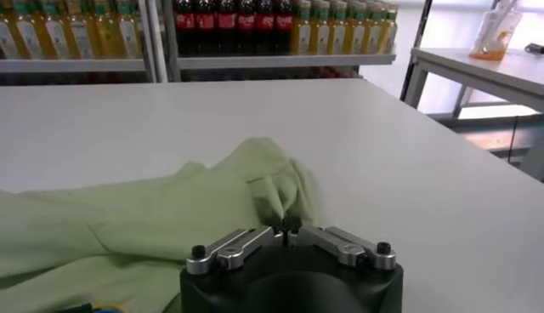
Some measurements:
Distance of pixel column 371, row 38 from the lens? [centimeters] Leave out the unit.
113
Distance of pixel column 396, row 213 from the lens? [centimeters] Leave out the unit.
26
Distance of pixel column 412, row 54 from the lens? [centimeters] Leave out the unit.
106
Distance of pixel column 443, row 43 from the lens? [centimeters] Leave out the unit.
188
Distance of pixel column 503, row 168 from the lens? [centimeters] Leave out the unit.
33
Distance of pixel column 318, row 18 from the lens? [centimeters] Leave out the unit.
106
